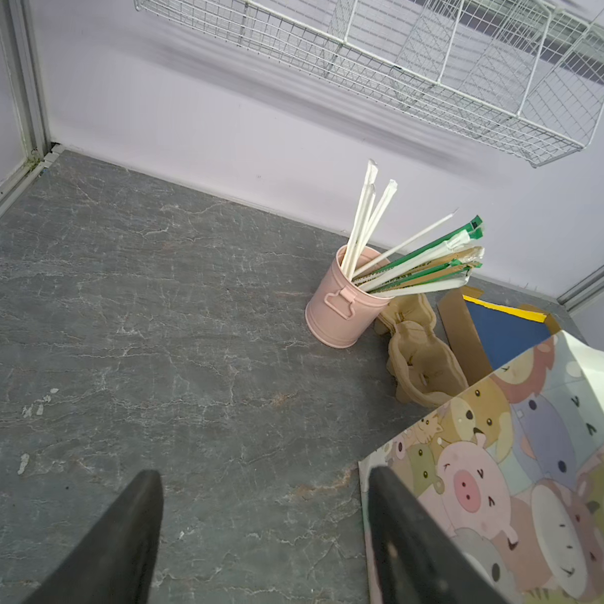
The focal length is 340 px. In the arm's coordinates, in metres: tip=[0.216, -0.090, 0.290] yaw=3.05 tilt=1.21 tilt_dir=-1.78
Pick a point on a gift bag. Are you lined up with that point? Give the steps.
Gift bag: pixel (562, 470)
Where the gripper would land, going straight down: (157, 580)
Error right in the picture ≈ 0.210 m
Error up in the picture ≈ 0.036 m
Picture right, in the arm's axes = (cos(yaw), sin(yaw)) = (cos(3.05), sin(3.05)) = (-0.996, 0.091)
Picture up, in the arm's axes = (-sin(yaw), cos(yaw)) = (-0.091, -0.996)
Move = error right × picture right + error up × picture up = 0.210 × (-0.996, 0.091) + 0.036 × (-0.091, -0.996) = (-0.212, -0.017) m
New position = tip + move = (0.216, -0.090) + (-0.212, -0.017) = (0.004, -0.107) m
Length of the move = √((-0.212)² + (-0.017)²) = 0.213 m
Lined up (within 0.02 m)? 0.213 ≥ 0.02, so no
